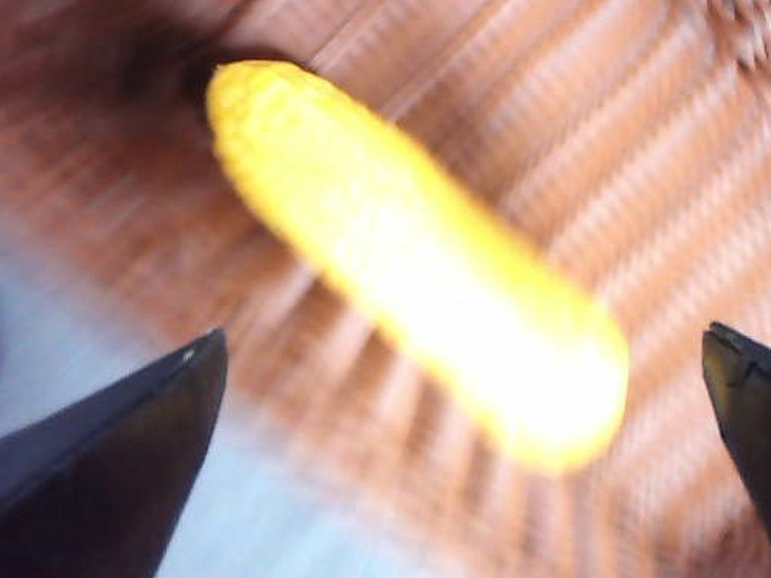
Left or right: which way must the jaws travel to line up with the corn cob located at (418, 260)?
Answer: left
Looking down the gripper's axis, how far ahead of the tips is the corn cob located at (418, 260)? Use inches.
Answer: approx. 3.4 in
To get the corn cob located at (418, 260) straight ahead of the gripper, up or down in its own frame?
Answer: down
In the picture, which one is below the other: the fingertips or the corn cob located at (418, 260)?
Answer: the fingertips
